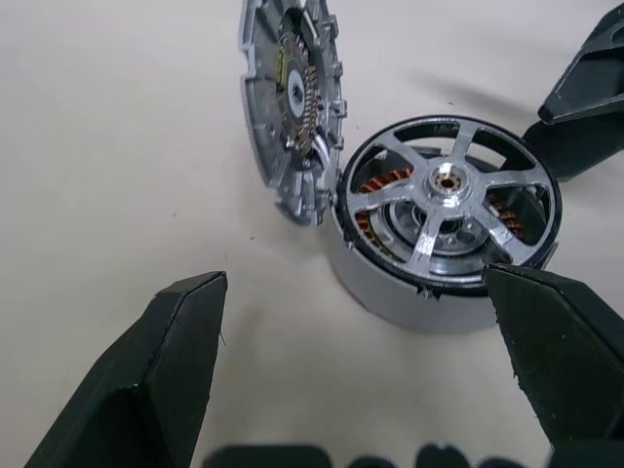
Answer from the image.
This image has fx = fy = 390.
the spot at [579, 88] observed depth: 13.0 cm.
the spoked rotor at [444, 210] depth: 13.2 cm.
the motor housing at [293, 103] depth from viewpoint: 11.8 cm.
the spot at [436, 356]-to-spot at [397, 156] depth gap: 2.0 cm.
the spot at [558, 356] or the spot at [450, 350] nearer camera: The spot at [558, 356].
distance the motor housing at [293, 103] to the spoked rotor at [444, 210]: 6.2 cm.
